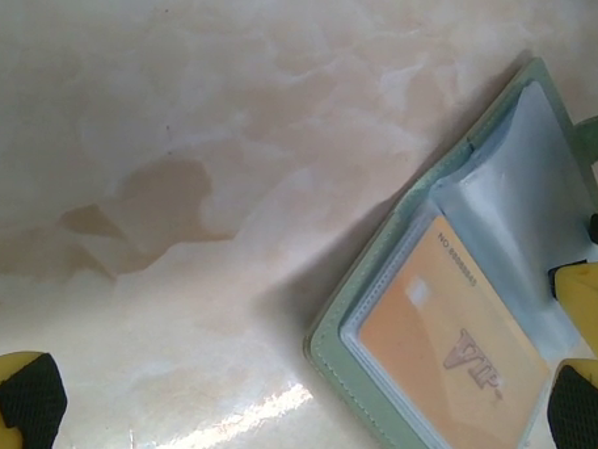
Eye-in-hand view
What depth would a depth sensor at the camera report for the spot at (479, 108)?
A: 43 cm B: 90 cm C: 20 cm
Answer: C
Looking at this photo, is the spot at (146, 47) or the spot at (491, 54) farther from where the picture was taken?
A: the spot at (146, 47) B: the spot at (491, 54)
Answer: B
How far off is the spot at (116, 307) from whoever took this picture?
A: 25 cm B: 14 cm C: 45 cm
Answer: B
